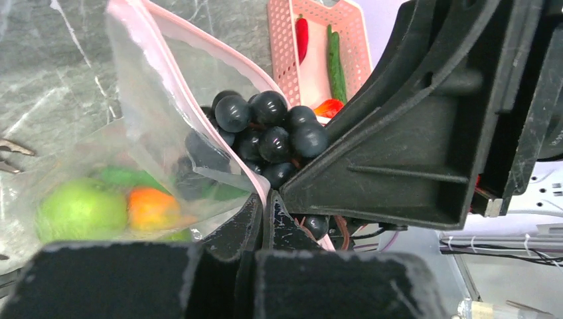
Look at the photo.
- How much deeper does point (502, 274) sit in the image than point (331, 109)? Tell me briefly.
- Something like 9.5 inches.
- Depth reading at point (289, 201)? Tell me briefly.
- Point (289, 201) sits about 5.2 inches away.
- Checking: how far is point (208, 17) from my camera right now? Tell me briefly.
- It's about 19.3 inches away.
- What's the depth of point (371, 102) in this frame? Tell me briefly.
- It's about 5.7 inches away.
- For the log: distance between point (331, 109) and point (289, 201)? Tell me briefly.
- Around 17.4 inches, point to point.
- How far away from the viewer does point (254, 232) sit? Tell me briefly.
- I'd say 3.5 inches.
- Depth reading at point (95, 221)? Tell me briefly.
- It's about 11.4 inches away.
